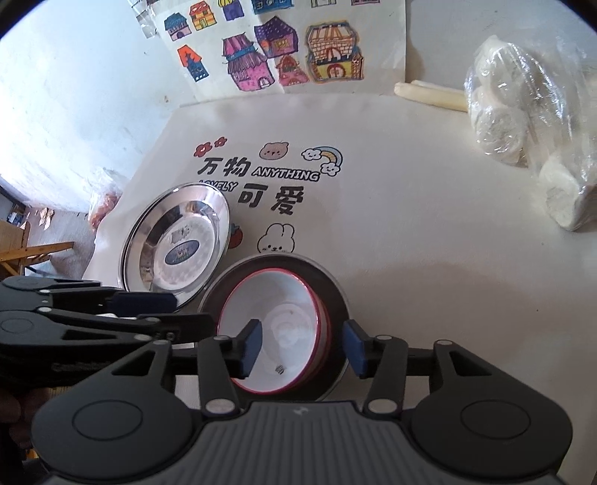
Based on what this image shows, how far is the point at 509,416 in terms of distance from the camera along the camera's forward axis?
0.043 metres

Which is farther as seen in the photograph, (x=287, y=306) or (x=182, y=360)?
(x=287, y=306)

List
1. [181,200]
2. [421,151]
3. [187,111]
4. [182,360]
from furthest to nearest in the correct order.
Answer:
[187,111], [181,200], [421,151], [182,360]

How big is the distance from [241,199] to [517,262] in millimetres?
311

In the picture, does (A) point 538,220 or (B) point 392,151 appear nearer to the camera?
(A) point 538,220

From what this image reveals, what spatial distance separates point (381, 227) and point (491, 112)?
181 mm

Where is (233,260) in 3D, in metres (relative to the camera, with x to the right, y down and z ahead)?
(-0.074, 0.002, 0.288)

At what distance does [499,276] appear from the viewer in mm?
209

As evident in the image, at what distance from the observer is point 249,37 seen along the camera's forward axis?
0.304m

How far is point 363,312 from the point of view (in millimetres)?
233

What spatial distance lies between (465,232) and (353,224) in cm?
11.4

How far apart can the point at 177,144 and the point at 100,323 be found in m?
0.407

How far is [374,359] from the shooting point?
0.305 ft

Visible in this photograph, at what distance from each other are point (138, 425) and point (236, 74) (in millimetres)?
487

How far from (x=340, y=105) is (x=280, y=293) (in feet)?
0.957

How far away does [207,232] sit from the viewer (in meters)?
0.299

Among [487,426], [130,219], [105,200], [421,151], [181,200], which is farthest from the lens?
[105,200]

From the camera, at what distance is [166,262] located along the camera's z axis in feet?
0.996

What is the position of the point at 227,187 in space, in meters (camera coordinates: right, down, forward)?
(-0.096, -0.091, 0.336)

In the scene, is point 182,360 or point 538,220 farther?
point 538,220

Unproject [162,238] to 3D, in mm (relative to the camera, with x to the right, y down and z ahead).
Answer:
(-177, -26, 320)

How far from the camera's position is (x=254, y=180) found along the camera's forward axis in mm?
329

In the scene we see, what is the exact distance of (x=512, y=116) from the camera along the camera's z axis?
19.6 cm
